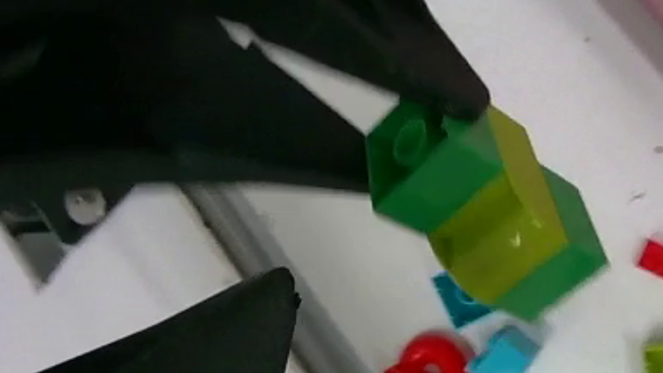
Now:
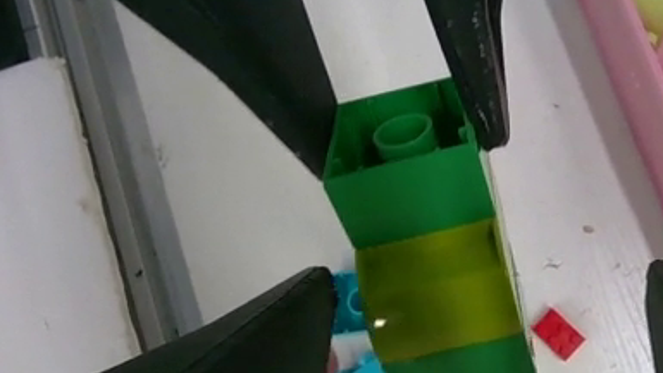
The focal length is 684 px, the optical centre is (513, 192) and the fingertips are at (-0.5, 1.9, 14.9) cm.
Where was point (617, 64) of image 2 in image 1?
out of view
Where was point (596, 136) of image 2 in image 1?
[637, 54]
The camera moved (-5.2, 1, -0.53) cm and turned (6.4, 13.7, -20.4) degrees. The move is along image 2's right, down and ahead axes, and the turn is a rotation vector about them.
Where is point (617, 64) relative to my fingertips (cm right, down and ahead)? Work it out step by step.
In image 1: out of view, so can't triangulate
Depth ≈ 35.6 cm
Right of the camera = (x - centre x) × depth / focal length = (617 - 513) × 35.6 / 684 = 5.4 cm
Down from the camera = (y - centre y) × depth / focal length = (64 - 192) × 35.6 / 684 = -6.7 cm
Offset = (right, down, depth) - fingertips = (5.4, -6.7, 35.6) - (-0.5, 1.9, 14.9) = (5.9, -8.6, 20.7) cm
Between the fingers? no
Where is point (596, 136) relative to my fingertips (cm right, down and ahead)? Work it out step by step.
In image 1: (637, 54)
Lens distortion: small
Without the rotation = (637, 54) rotated by (-6.4, -13.7, 20.4) degrees = (500, 154)
Parallax in x = 500 - 596 = -96 px
Pixels from centre = 500 - 513 = -13 px
Depth = (focal length × move right - pixels from centre × move ahead) / parallax = (684 × (-5.2) - (-13) × (-0.53)) / (-96) = (-3556.8 - 6.89) / (-96) = -3563.69 / (-96) = 37.1 cm
Right of the camera = (x - centre x) × depth / focal length = (596 - 513) × 37.1 / 684 = 4.5 cm
Down from the camera = (y - centre y) × depth / focal length = (136 - 192) × 37.1 / 684 = -3.0 cm
Offset = (right, down, depth) - fingertips = (4.5, -3.0, 37.1) - (-0.5, 1.9, 14.9) = (5.0, -4.9, 22.2) cm
Between the fingers? no
